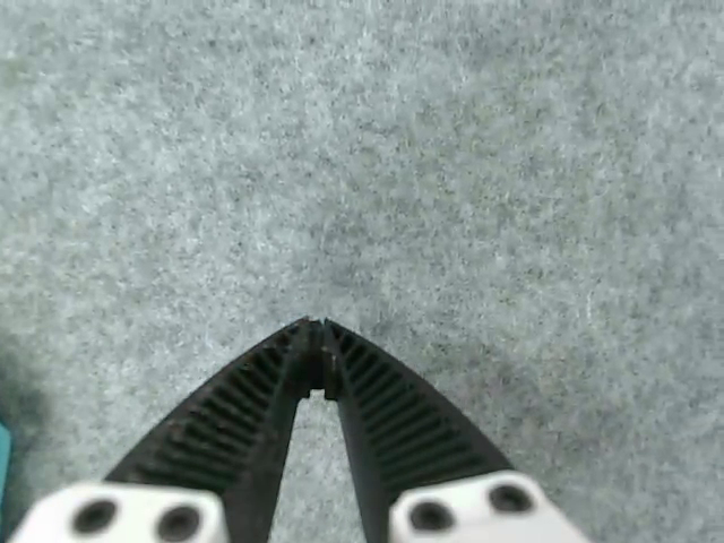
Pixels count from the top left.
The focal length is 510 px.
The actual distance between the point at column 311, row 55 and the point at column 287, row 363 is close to 3.1 inches.
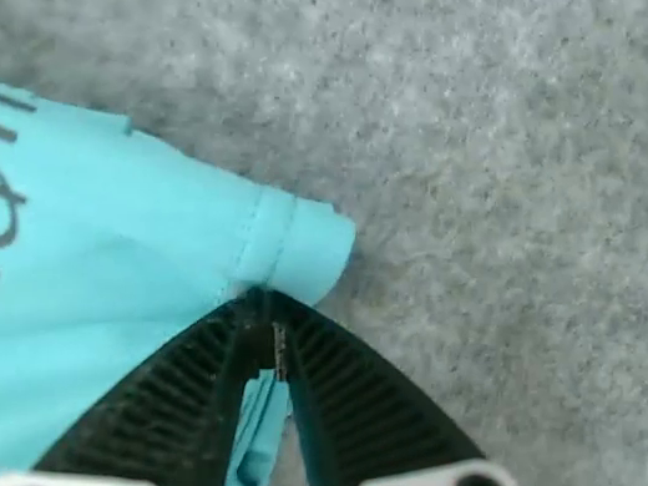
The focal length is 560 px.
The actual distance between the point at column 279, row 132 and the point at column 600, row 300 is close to 3.7 inches.
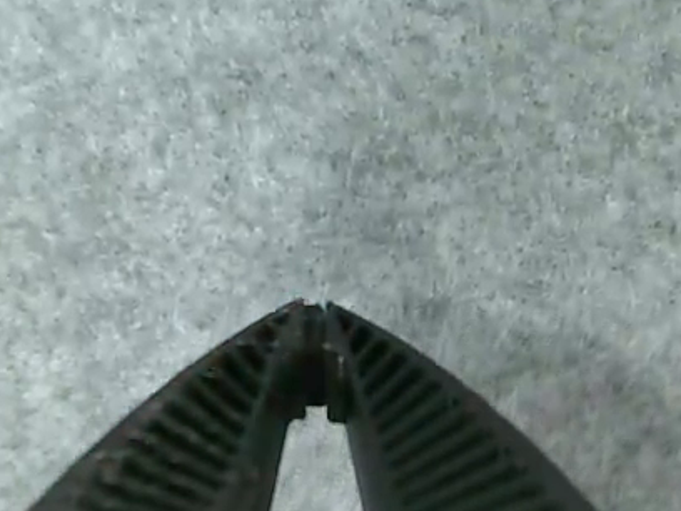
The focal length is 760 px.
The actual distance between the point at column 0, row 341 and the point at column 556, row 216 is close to 4.1 inches.
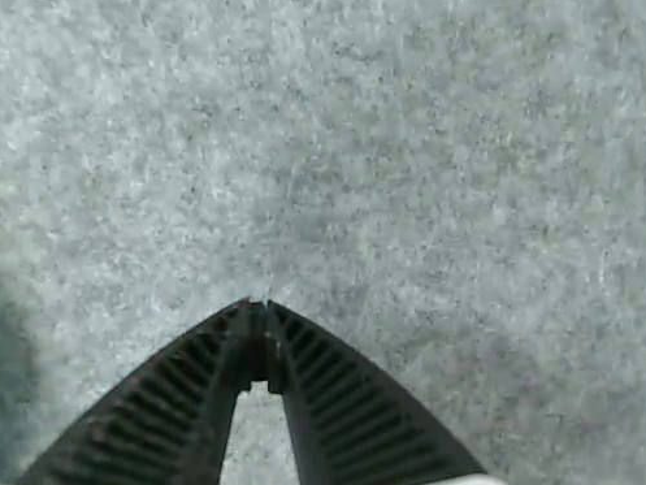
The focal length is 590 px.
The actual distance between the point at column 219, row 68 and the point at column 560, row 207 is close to 3.3 inches.
